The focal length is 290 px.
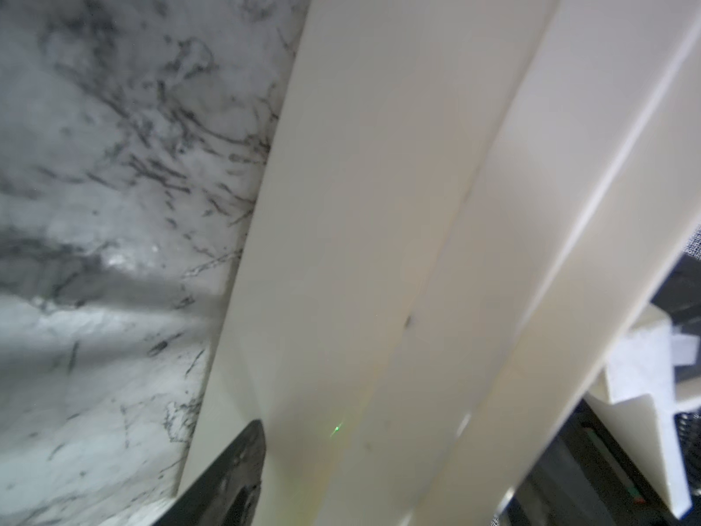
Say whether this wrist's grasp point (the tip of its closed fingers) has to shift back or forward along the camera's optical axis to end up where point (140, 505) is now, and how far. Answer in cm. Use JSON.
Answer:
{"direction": "forward", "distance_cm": 2.6}

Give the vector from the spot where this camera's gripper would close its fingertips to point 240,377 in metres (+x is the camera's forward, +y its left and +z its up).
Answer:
(0.007, 0.043, 0.016)

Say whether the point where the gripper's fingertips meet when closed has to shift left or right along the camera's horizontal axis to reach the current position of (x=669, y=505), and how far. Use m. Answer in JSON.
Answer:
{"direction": "right", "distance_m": 0.099}

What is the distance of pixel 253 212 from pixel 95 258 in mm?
39

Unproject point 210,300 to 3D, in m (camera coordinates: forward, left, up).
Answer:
(0.101, 0.047, -0.012)

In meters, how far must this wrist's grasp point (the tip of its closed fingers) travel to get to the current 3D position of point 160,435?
0.079

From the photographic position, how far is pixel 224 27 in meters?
0.071

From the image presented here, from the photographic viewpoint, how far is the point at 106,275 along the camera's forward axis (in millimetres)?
77

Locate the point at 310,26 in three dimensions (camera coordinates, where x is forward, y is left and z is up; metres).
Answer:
(0.079, 0.010, 0.058)

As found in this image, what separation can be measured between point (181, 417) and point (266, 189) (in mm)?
89

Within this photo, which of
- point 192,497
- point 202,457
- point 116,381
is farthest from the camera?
point 202,457

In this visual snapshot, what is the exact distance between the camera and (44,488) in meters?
0.090

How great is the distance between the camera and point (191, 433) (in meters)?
0.123

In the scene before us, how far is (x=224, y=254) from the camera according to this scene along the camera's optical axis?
97mm

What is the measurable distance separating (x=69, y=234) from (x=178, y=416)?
0.247 feet

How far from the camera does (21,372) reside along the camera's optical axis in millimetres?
74

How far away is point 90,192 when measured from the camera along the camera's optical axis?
6.8 cm

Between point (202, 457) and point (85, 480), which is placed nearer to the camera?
point (85, 480)

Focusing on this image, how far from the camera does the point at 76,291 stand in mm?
74

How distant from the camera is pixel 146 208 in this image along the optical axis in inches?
3.02

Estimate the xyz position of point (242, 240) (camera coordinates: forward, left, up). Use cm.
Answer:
(10.0, 3.5, 0.7)

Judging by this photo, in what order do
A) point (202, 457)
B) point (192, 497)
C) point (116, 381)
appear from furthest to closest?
point (202, 457)
point (116, 381)
point (192, 497)

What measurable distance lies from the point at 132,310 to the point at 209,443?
6.1cm

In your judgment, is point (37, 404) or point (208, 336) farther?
point (208, 336)

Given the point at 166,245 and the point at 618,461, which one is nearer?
the point at 166,245
